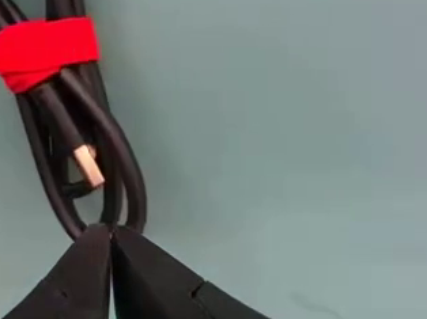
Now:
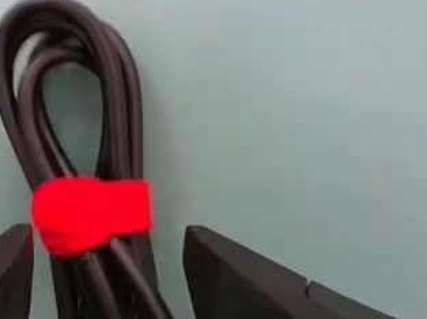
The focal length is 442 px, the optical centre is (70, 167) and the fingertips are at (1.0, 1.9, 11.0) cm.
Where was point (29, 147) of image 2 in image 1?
out of view
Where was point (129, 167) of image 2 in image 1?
[71, 6]
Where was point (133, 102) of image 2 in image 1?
out of view
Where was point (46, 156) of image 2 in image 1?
out of view
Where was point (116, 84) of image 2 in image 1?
out of view
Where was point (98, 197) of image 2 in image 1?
[46, 36]
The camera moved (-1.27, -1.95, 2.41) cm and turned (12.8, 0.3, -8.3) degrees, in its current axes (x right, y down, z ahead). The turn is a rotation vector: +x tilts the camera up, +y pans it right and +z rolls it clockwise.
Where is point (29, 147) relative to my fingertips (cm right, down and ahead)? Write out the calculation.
Same point in image 1: out of view, so can't triangulate
Depth ≈ 13.2 cm
Right of the camera = (x - centre x) × depth / focal length = (29 - 70) × 13.2 / 442 = -1.2 cm
Down from the camera = (y - centre y) × depth / focal length = (147 - 167) × 13.2 / 442 = -0.6 cm
Offset = (right, down, depth) - fingertips = (-1.2, -0.6, 13.2) - (1.0, 1.9, 11.0) = (-2.2, -2.5, 2.2) cm
Would the fingertips close on that exact spot? no
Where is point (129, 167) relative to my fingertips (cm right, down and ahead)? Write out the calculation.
Same point in image 1: (71, 6)
Lens distortion: small
Corrected for the turn = (71, 6) rotated by (-12.8, -0.3, 8.3) degrees = (84, 112)
Parallax in y = 112 - 167 = -55 px
Pixels from centre = 112 - 167 = -55 px
Depth = (focal length × move down - pixels from centre × move ahead) / parallax = (442 × (-1.95) - (-55) × 2.41) / (-55) = (-861.9 - (-132.55)) / (-55) = -729.35 / (-55) = 13.3 cm
Right of the camera = (x - centre x) × depth / focal length = (129 - 70) × 13.3 / 442 = 1.8 cm
Down from the camera = (y - centre y) × depth / focal length = (167 - 167) × 13.3 / 442 = 0.0 cm
Offset = (right, down, depth) - fingertips = (1.8, 0.0, 13.3) - (1.0, 1.9, 11.0) = (0.8, -1.9, 2.3) cm
Would the fingertips close on that exact spot? no
